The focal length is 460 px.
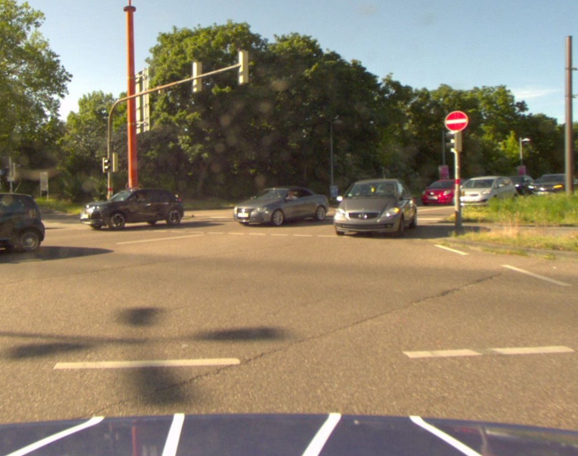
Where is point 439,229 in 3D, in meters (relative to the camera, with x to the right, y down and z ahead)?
(4.43, -0.03, 15.98)

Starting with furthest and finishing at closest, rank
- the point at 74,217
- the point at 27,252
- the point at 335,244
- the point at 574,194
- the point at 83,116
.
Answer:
the point at 83,116 > the point at 574,194 > the point at 74,217 > the point at 335,244 > the point at 27,252

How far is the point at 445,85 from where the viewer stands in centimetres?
5507

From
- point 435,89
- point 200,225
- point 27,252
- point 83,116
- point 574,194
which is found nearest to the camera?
point 27,252

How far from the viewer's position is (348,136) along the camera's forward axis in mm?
37621

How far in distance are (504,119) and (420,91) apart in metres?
28.6

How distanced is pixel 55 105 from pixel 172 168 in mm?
14137

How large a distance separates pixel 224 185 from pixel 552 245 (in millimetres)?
24977

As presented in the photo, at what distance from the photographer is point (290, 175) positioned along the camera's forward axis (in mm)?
38071

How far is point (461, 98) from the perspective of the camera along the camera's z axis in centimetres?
5263

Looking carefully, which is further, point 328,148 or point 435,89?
point 435,89

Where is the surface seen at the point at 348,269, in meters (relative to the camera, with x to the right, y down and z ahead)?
(0.98, 0.73, 9.05)

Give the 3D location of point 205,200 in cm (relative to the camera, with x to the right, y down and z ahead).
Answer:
(-587, -183, 3106)

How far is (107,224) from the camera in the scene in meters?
15.4

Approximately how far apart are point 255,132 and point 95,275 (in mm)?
26319

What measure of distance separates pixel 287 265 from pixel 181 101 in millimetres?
21859

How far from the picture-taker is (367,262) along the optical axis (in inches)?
384

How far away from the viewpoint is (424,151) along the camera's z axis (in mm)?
54655

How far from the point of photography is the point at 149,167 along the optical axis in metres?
31.9

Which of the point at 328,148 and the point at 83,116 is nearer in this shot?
the point at 328,148

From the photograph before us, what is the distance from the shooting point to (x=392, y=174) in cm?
4784

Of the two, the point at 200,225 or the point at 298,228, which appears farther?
the point at 200,225

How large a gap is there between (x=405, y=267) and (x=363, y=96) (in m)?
28.4
